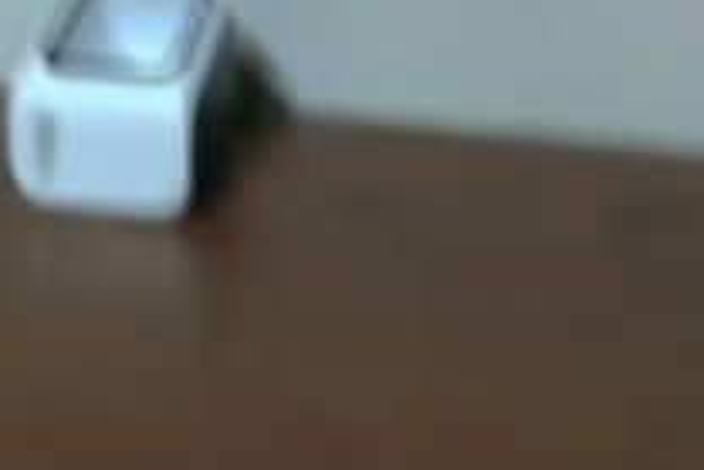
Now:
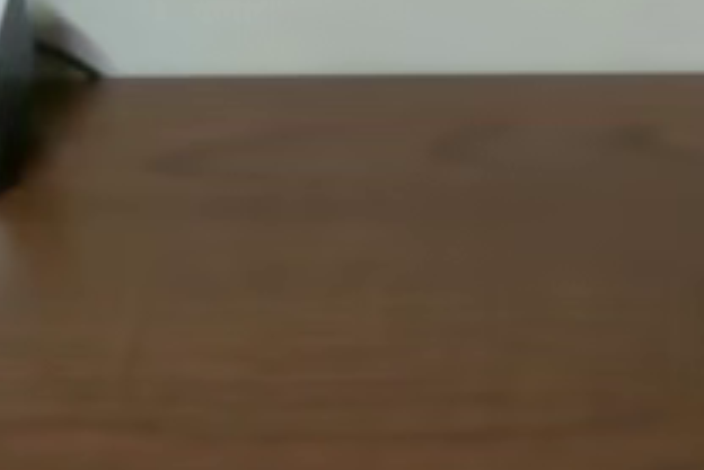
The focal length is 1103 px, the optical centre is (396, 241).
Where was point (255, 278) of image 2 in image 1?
[429, 333]
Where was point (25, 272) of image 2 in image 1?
[208, 298]
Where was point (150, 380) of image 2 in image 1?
[322, 423]
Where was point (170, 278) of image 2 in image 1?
[347, 323]
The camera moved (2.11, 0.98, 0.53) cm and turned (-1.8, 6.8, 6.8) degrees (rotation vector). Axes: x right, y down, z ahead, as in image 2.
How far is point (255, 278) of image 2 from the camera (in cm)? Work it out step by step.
In image 1: (429, 333)
Lens distortion: small
Without the rotation = (429, 333) rotated by (1.8, -6.8, -6.8) degrees = (307, 302)
Disparity in x = 307 - 255 = 52 px
Pixels from centre = 307 - 396 = -89 px
Depth = (focal length * move right - pixels from centre * move ahead) / disparity = (1103 * 2.11 - (-89) * 0.53) / 52 = (2327.33 - (-47.17)) / 52 = 2374.5 / 52 = 45.7 cm
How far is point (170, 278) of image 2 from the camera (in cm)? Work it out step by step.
In image 1: (347, 323)
Lens distortion: small
Without the rotation = (347, 323) rotated by (1.8, -6.8, -6.8) degrees = (223, 302)
Disparity in x = 223 - 170 = 53 px
Pixels from centre = 223 - 396 = -173 px
Depth = (focal length * move right - pixels from centre * move ahead) / disparity = (1103 * 2.11 - (-173) * 0.53) / 53 = (2327.33 - (-91.69)) / 53 = 2419.02 / 53 = 45.6 cm
